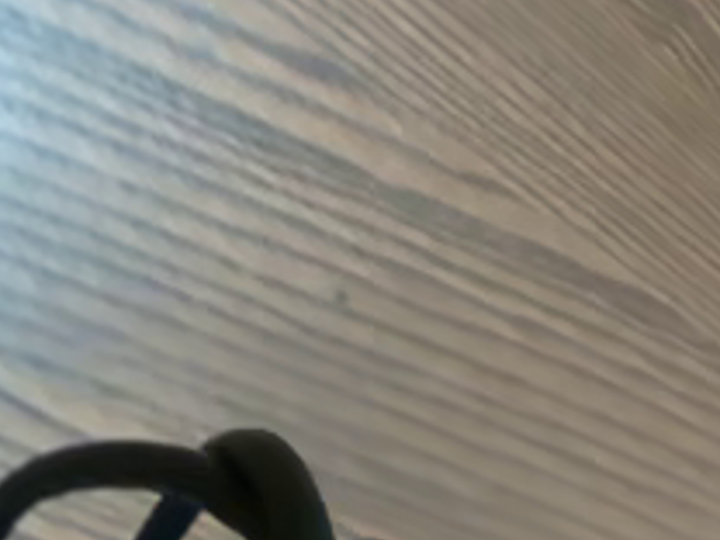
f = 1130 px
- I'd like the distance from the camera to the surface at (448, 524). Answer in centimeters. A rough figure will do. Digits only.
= 38
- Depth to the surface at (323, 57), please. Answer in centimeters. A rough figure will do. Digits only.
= 34
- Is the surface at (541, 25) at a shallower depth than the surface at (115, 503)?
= No.
